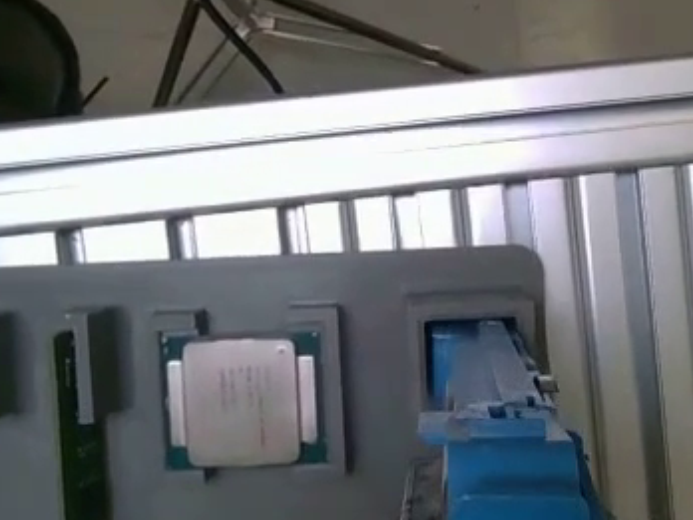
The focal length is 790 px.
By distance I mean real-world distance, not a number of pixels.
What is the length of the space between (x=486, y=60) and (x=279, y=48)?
0.29 m

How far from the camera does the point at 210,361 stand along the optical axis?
274mm

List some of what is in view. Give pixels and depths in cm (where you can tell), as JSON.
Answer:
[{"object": "disk", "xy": [443, 357]}, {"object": "memory stick", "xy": [84, 479], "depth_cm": 27.4}, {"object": "tray", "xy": [375, 285], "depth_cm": 28.3}]

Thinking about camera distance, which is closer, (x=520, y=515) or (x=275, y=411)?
(x=520, y=515)

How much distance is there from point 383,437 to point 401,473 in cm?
1.4

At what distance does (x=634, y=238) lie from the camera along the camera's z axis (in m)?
0.28

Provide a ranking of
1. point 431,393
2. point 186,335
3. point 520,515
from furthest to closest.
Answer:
point 186,335
point 431,393
point 520,515

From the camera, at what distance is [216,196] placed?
29.2 cm

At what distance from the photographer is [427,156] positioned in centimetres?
28.7

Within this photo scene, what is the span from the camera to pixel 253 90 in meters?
1.11

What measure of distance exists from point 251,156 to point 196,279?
49 mm

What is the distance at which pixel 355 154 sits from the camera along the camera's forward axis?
28.9cm

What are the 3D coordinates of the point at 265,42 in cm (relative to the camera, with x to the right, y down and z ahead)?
(-11.1, -30.5, 112.0)

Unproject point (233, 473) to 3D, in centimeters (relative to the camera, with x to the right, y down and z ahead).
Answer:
(-3.9, 7.4, 28.1)

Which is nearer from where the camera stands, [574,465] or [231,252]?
[574,465]

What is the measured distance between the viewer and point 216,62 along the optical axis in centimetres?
111.7

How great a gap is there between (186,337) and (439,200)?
10.1 centimetres

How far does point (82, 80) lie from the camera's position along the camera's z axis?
1.13m
